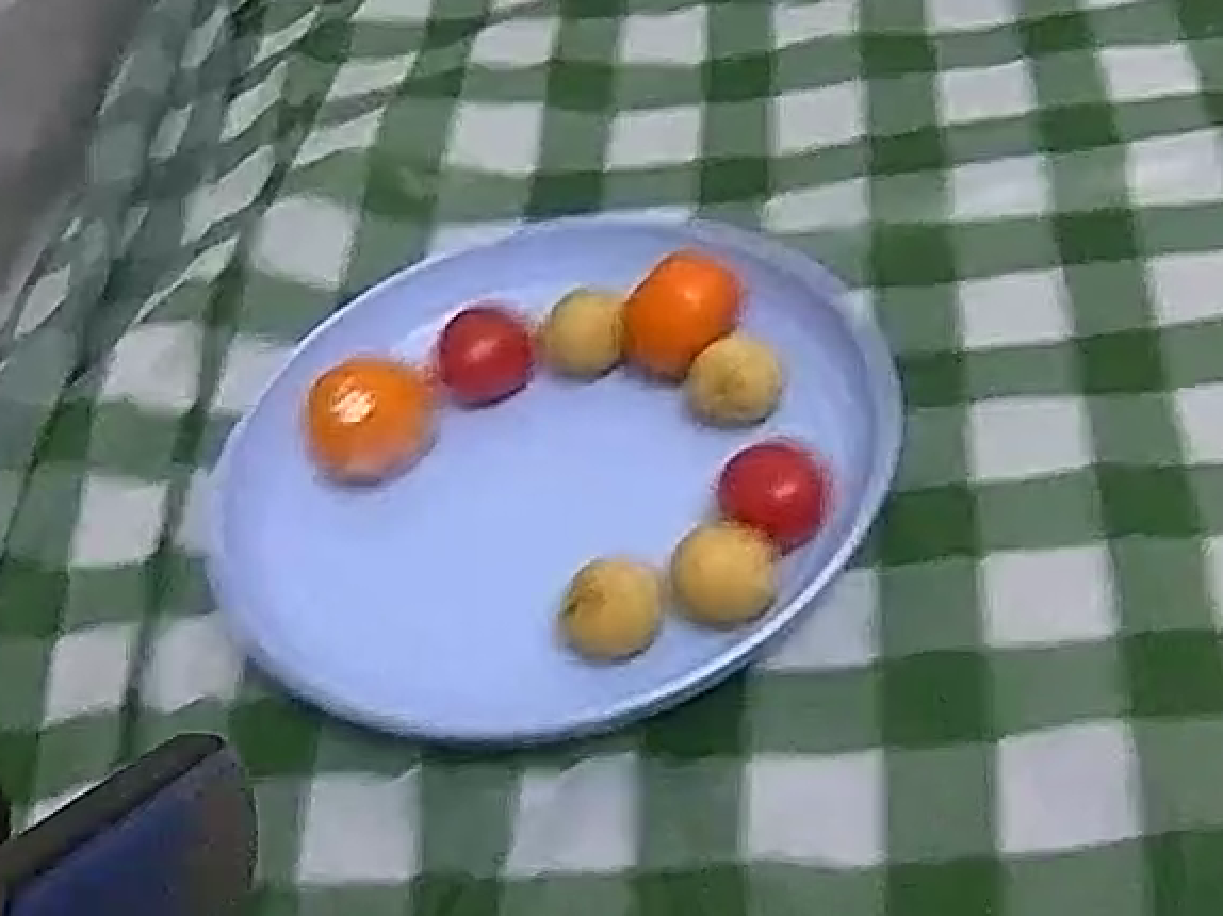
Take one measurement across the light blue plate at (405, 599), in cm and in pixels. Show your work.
True size ≈ 19.7 cm
Opposite edges: (228, 629), (876, 334)
Size in pixels = √((876 - 228)² + (629 - 334)²) = 712 px
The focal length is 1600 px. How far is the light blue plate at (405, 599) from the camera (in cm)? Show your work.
Distance = focal length · true size / size in pixels = 1600 · 19.7 / 712 = 44.3 cm
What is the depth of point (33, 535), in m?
0.456
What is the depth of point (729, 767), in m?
0.384
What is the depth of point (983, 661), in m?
0.395
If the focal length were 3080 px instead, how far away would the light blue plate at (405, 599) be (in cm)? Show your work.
Distance = focal length · true size / size in pixels = 3080 · 19.7 / 712 = 85.2 cm
